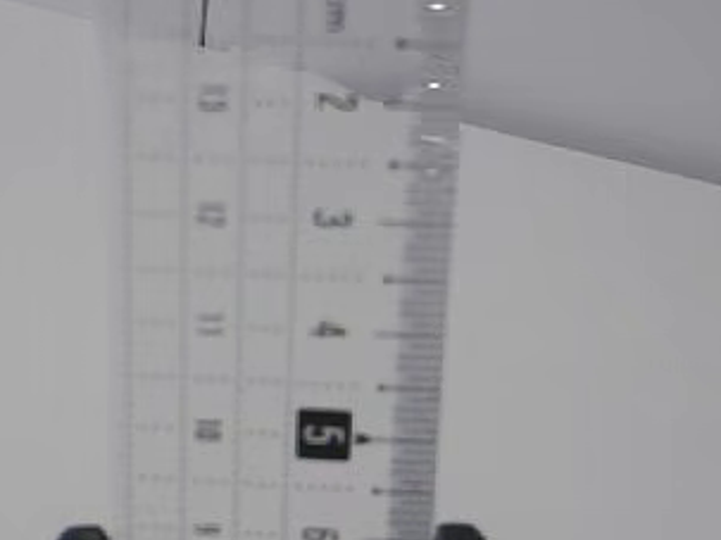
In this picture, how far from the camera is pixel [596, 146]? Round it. Roughly 33 inches
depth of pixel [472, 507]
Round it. Roughly 18 inches
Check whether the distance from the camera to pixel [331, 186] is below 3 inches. No
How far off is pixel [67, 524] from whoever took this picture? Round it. Roughly 17 inches
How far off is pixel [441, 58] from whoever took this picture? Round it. Roughly 4 inches
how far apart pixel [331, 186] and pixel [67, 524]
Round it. Roughly 14 inches
